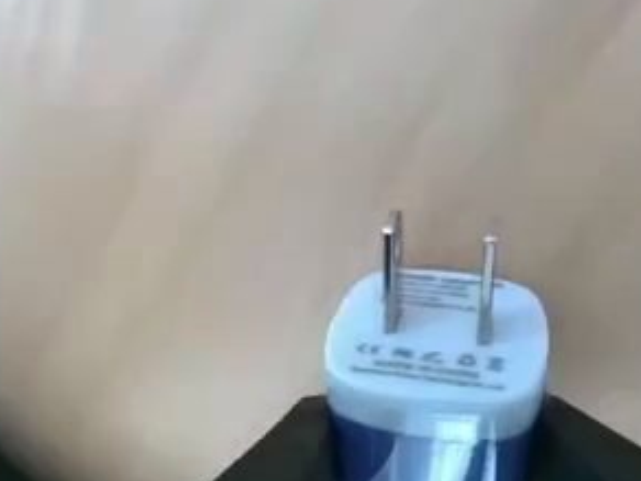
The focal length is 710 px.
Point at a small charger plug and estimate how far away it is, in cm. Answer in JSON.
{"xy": [433, 370], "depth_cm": 9.3}
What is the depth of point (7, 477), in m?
0.17
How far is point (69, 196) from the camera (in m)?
0.13
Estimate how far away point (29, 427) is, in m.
0.16
